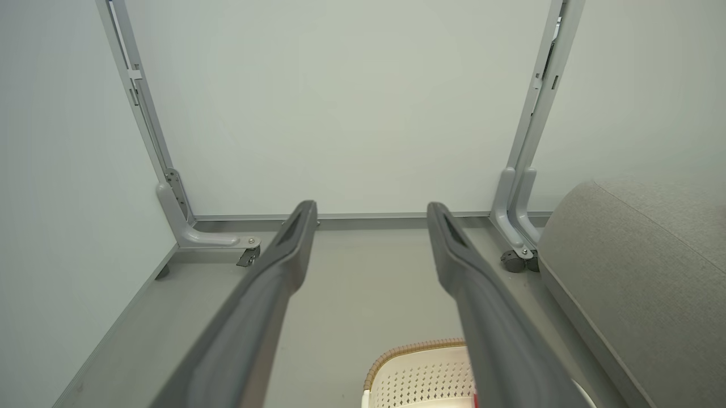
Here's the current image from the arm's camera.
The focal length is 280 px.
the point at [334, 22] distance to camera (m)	0.611
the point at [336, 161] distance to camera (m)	0.779
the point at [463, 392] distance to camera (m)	0.488
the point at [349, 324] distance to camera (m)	0.631
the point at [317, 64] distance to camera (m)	0.652
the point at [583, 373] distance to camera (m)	0.539
